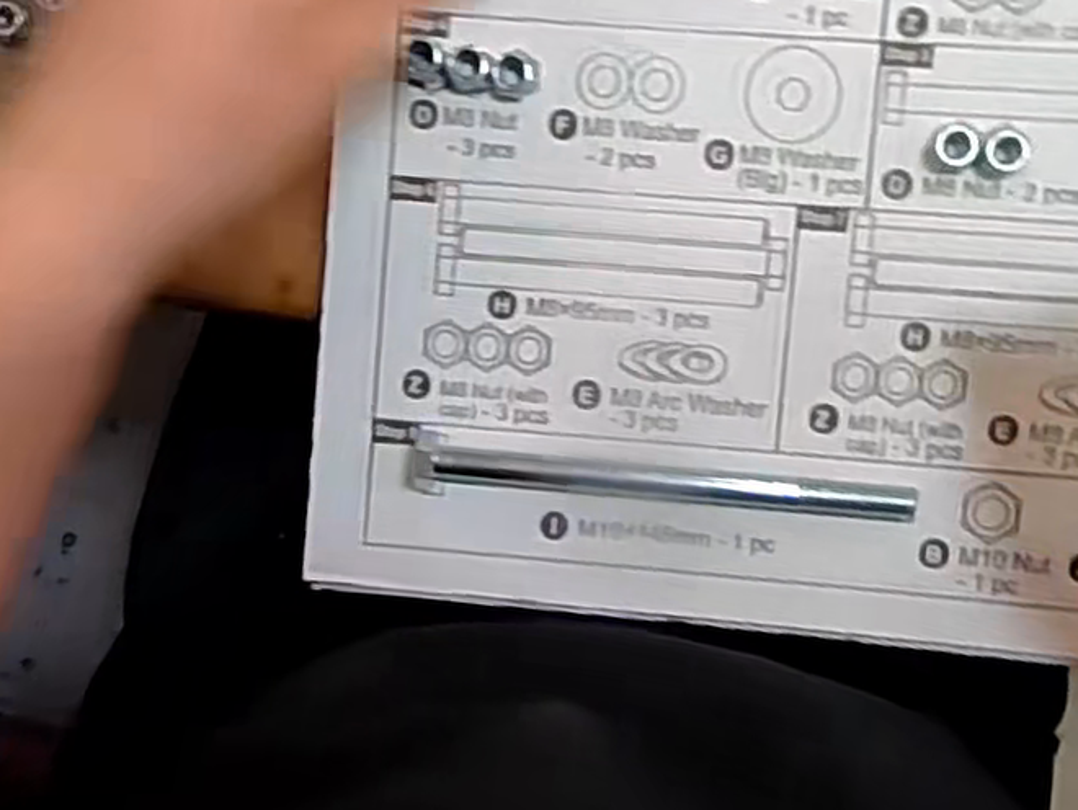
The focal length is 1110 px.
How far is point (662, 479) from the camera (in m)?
0.330
